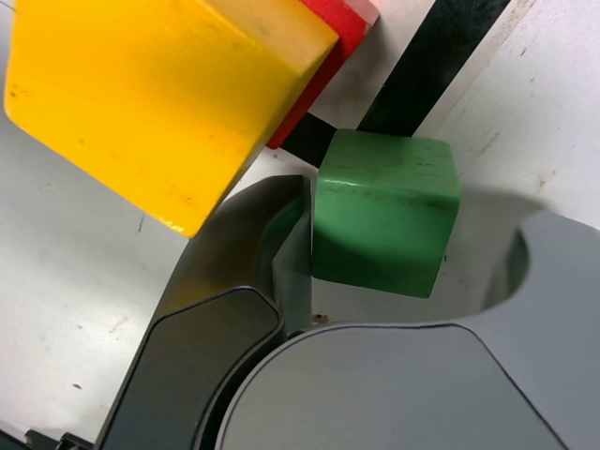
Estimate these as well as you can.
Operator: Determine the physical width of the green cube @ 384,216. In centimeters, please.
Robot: 3.6 centimeters
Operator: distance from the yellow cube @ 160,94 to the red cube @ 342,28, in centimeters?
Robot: 4.5 centimeters
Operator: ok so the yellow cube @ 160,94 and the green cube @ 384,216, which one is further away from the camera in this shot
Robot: The green cube
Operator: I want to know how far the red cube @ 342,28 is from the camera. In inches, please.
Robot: 3.1 inches
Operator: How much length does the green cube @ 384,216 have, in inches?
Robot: 2.0 inches
